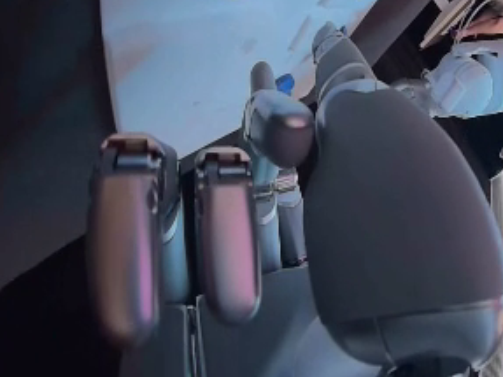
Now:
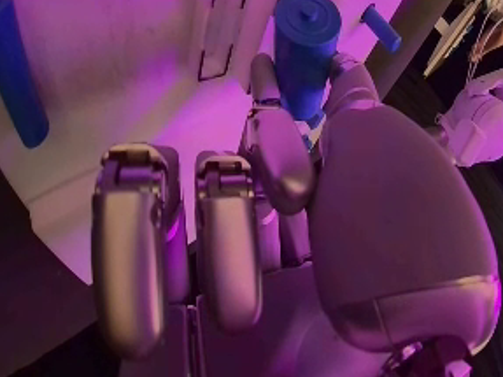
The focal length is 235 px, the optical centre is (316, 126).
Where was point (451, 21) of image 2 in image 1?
out of view
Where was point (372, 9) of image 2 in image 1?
out of view
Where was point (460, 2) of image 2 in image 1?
out of view
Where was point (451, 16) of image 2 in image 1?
out of view
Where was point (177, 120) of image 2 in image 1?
out of view
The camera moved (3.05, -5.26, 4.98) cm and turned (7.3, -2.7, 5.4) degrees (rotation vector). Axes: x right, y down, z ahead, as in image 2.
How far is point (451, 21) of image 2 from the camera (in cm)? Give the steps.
Same point in image 1: out of view, so can't triangulate
Depth by eye: about 143.1 cm
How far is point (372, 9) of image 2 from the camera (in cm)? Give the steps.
Same point in image 1: out of view, so can't triangulate
Depth by eye: about 21.9 cm
